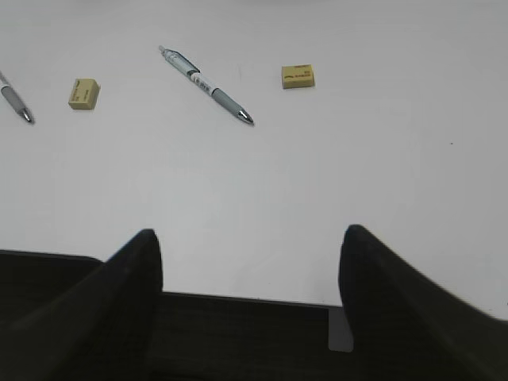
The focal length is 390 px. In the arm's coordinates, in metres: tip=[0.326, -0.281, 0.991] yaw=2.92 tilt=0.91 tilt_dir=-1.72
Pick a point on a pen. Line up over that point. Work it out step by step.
Pen: pixel (173, 57)
Going straight down, the gripper lands at: (280, 361)
Error right in the picture ≈ -0.098 m
Error up in the picture ≈ 0.279 m
Picture right, in the arm's axes = (cos(yaw), sin(yaw)) = (cos(2.92), sin(2.92)) = (-0.976, 0.220)
Picture up, in the arm's axes = (-sin(yaw), cos(yaw)) = (-0.220, -0.976)
Move = error right * picture right + error up * picture up = -0.098 * (-0.976, 0.220) + 0.279 * (-0.220, -0.976) = (0.034, -0.294) m
New position = tip + move = (0.326, -0.281) + (0.034, -0.294) = (0.360, -0.575) m
Distance to move = sqrt(0.034^2 + (-0.294)^2) = 0.296 m
Lined up before moving (within 0.02 m)? 0.296 >= 0.02, so no
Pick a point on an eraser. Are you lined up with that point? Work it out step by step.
Eraser: pixel (298, 75)
Going straight down, the gripper lands at: (280, 361)
Error right in the picture ≈ 0.037 m
Error up in the picture ≈ 0.244 m
Picture right, in the arm's axes = (cos(yaw), sin(yaw)) = (cos(2.92), sin(2.92)) = (-0.976, 0.220)
Picture up, in the arm's axes = (-sin(yaw), cos(yaw)) = (-0.220, -0.976)
Move = error right * picture right + error up * picture up = 0.037 * (-0.976, 0.220) + 0.244 * (-0.220, -0.976) = (-0.090, -0.230) m
New position = tip + move = (0.326, -0.281) + (-0.090, -0.230) = (0.236, -0.511) m
Distance to move = sqrt((-0.090)^2 + (-0.230)^2) = 0.247 m
Lined up (within 0.02 m)? 0.247 >= 0.02, so no
